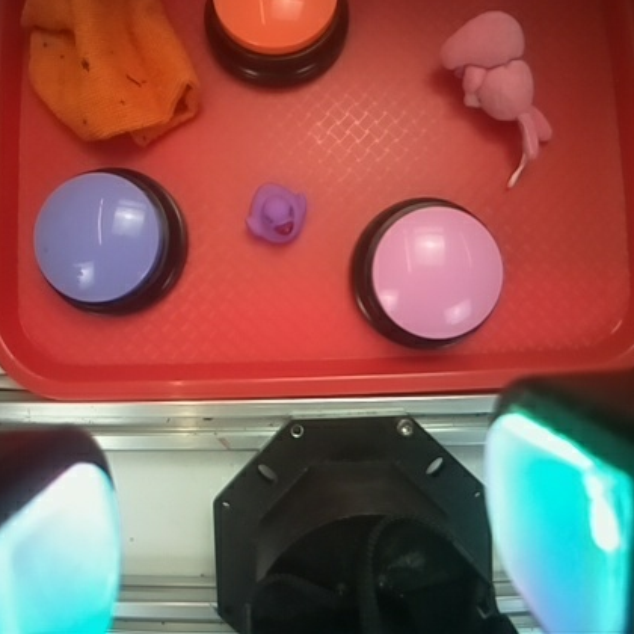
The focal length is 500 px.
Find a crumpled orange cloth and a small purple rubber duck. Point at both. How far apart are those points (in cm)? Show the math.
Crumpled orange cloth: pixel (103, 47), depth: about 27.0 cm
Small purple rubber duck: pixel (278, 212), depth: about 27.8 cm
Offset in the image plane: about 13.4 cm
Depth offset = 27.8 - 27.0 = 0.8 cm
Total distance = sqrt(offset in the image plane^2 + depth offset^2) = sqrt(13.4^2 + 0.8^2) = 13.4 cm
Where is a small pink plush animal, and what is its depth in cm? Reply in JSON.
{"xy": [498, 76], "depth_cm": 27.7}
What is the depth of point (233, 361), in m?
0.299
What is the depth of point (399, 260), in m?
0.269
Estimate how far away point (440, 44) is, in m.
0.312
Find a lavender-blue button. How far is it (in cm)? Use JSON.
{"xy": [103, 240], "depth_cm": 26.9}
